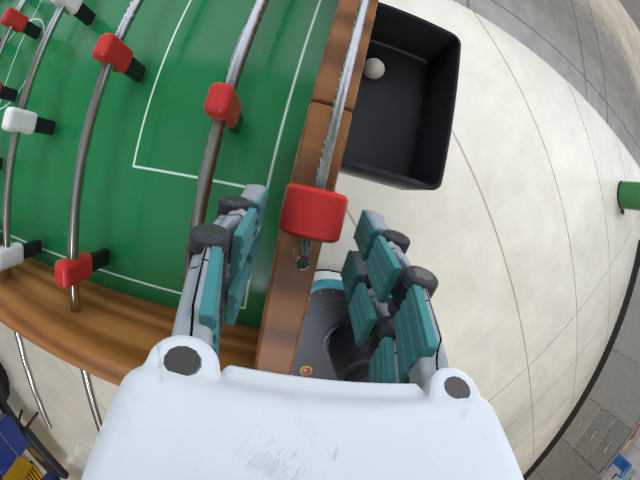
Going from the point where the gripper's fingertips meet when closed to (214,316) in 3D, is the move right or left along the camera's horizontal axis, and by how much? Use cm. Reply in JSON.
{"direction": "left", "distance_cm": 1.9}

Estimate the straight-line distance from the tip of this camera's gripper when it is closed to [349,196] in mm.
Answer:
967

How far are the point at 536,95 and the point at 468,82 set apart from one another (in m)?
0.556

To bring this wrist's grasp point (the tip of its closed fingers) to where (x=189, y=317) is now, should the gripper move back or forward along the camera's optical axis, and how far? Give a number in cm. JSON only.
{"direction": "back", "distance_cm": 8.8}

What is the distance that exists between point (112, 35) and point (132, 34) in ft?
0.434

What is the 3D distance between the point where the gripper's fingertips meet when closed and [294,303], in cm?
5.9

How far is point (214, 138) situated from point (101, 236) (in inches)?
9.19

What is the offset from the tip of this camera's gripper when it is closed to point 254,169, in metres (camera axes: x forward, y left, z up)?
(0.157, 0.069, 0.087)

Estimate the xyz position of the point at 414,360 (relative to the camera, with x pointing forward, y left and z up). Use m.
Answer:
(0.073, -0.028, -0.036)

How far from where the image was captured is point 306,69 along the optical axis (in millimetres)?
292

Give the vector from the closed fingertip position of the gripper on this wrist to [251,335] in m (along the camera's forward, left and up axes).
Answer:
(0.167, 0.076, -0.111)

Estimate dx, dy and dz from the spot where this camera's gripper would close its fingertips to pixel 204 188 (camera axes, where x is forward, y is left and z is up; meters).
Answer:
(0.072, 0.092, 0.050)

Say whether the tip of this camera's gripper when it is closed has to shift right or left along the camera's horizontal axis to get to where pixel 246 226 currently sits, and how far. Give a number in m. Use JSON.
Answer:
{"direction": "left", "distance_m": 0.021}

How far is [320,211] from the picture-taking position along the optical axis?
0.130m

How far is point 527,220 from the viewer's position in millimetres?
1228

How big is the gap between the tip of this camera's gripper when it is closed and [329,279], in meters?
0.805

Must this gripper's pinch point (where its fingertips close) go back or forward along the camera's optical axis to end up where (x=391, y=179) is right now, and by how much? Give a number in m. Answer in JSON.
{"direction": "forward", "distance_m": 0.174}

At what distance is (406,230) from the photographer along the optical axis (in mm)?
1144

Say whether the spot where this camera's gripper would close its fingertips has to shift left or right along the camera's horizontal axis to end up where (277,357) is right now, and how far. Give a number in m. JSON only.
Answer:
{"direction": "left", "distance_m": 0.026}

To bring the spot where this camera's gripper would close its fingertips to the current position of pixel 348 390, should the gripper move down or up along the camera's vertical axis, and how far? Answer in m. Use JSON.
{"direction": "down", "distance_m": 0.027}
